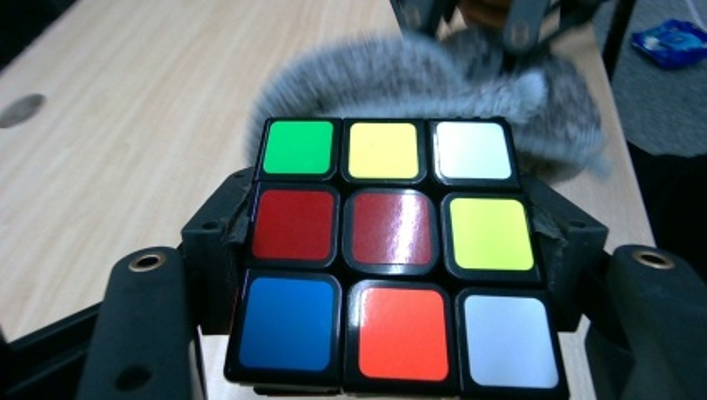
Input: If this were one lens of a stereo pair, which would show the smaller disparity between left and right images: the blue packet at 671,42 or the cube at 392,250?
Output: the blue packet
Input: If you stood facing the lens, would the cube at 392,250 be on your right compared to the blue packet at 671,42?
Output: yes
Input: After an up-down flip of the picture, where would the cube at 392,250 sit relative to the blue packet at 671,42: right or left?
Output: left
Input: To focus on the cube at 392,250 instead of the blue packet at 671,42, should a photographer set the lens farther or nearer?
Output: nearer
